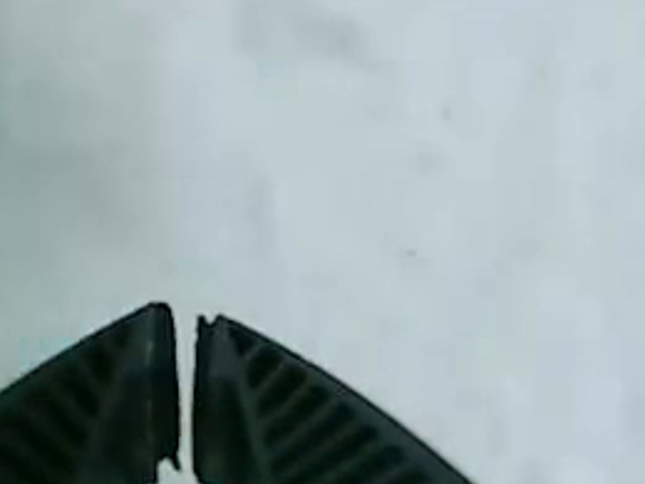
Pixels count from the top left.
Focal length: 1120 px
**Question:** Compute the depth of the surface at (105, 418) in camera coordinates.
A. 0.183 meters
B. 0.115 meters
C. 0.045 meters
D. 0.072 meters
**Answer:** B

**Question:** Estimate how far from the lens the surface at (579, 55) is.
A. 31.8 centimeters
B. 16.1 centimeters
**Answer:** B

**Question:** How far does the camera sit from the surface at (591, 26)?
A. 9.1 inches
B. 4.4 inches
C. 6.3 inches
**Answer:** C

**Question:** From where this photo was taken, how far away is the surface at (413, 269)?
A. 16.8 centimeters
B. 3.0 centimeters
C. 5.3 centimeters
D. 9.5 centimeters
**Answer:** A

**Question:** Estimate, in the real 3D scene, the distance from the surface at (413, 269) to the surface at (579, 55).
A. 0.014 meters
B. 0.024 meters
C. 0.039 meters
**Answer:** C

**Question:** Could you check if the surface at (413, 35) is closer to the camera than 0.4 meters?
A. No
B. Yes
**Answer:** B

